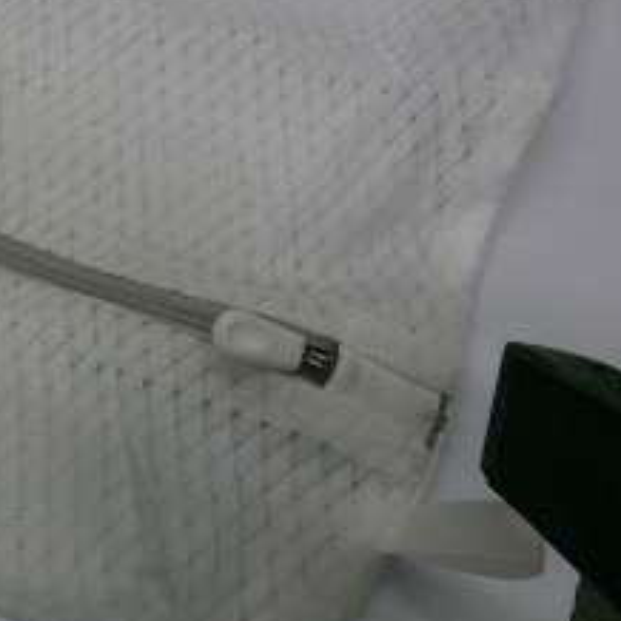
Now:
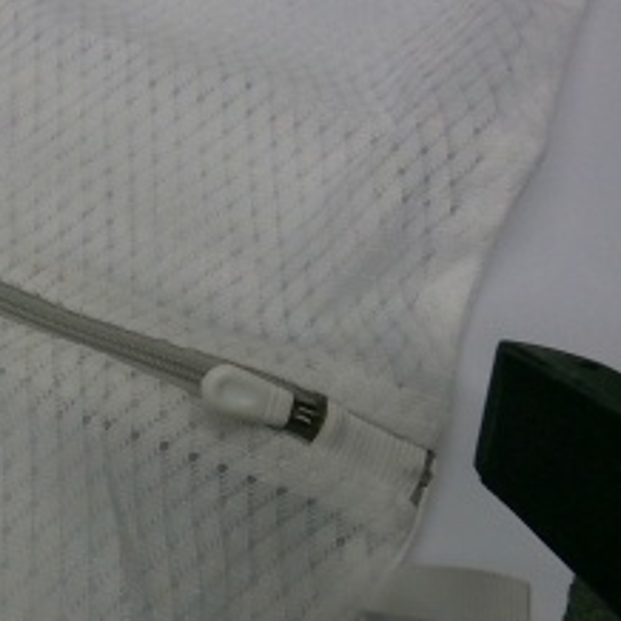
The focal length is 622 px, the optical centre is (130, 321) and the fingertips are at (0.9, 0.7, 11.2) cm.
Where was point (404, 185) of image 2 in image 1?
[415, 132]
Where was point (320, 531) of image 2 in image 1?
[334, 474]
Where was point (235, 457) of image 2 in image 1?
[247, 402]
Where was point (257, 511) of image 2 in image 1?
[271, 455]
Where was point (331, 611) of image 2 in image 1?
[346, 551]
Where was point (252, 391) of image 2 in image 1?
[263, 337]
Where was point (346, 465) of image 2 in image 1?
[359, 409]
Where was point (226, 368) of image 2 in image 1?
[236, 315]
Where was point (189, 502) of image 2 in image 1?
[202, 447]
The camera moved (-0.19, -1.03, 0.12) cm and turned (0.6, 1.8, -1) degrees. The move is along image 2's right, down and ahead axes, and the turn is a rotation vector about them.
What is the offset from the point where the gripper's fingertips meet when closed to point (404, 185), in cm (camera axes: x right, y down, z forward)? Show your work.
Same point in image 1: (415, 132)
Lens distortion: small
Without the rotation = (415, 132) rotated by (-0.6, -1.8, 1) degrees = (394, 146)
Shift in y = 146 - 185 = -39 px
Pixels from centre = 146 - 321 = -175 px
Depth = (focal length · move down - pixels from centre · move ahead) / shift = (622 · (-1.03) - (-175) · 0.12) / (-39) = (-640.66 - (-21)) / (-39) = -619.66 / (-39) = 15.9 cm
Right of the camera = (x - centre x) · depth / focal length = (404 - 130) · 15.9 / 622 = 7.0 cm
Down from the camera = (y - centre y) · depth / focal length = (185 - 321) · 15.9 / 622 = -3.5 cm
From the fingertips = (right, down, depth) - fingertips = (7.0, -3.5, 15.9) - (0.9, 0.7, 11.2) = (6.1, -4.2, 4.7) cm
Would the fingertips close on that exact spot? no
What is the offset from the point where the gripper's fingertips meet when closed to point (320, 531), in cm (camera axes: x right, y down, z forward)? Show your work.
Same point in image 1: (334, 474)
Lens distortion: small
Without the rotation = (334, 474) rotated by (-0.6, -1.8, 1) degrees = (310, 483)
Shift in y = 483 - 531 = -48 px
Pixels from centre = 483 - 321 = 162 px
Depth = (focal length · move down - pixels from centre · move ahead) / shift = (622 · (-1.03) - 162 · 0.12) / (-48) = (-640.66 - 19.44) / (-48) = -660.1 / (-48) = 13.8 cm
Right of the camera = (x - centre x) · depth / focal length = (320 - 130) · 13.8 / 622 = 4.2 cm
Down from the camera = (y - centre y) · depth / focal length = (531 - 321) · 13.8 / 622 = 4.7 cm
From the fingertips = (right, down, depth) - fingertips = (4.2, 4.7, 13.8) - (0.9, 0.7, 11.2) = (3.3, 4.0, 2.6) cm
Would the fingertips close on that exact spot? no
